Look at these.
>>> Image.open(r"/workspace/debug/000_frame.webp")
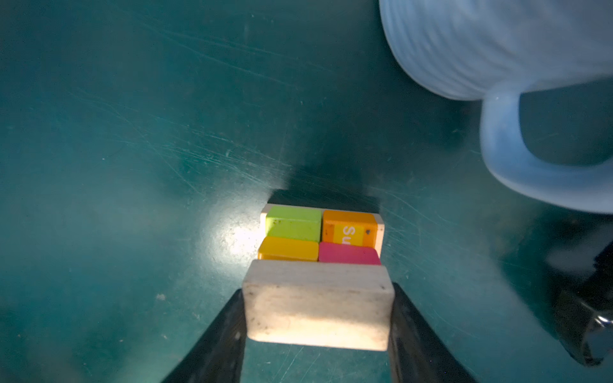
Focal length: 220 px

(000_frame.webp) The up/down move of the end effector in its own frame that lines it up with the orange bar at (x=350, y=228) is 0.6 in up.
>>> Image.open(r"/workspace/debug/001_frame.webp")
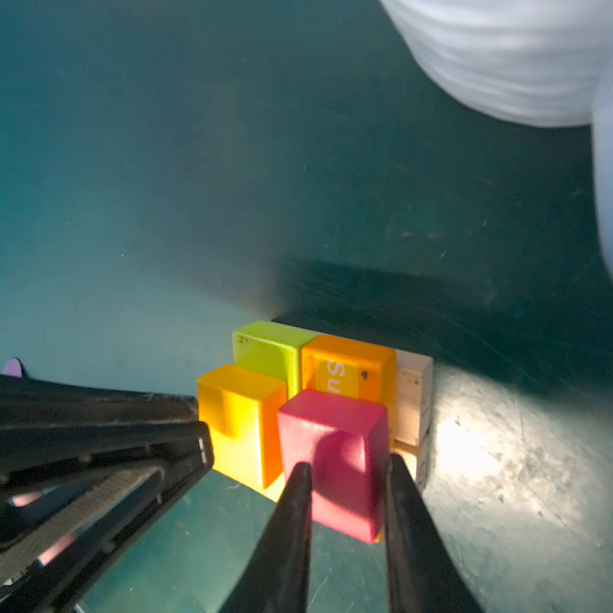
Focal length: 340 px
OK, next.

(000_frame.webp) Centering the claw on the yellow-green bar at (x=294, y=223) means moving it 0.2 in to the left and 0.6 in up.
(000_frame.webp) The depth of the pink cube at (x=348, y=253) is 4.2 in.
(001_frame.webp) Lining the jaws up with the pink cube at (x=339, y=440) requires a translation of 0.0 in to the right and 0.6 in up.
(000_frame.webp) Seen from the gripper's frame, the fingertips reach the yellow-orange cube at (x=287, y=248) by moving 0.4 in to the left, 0.3 in up and 0.8 in forward.
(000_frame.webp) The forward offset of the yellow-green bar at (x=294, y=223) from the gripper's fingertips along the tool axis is 1.2 in.
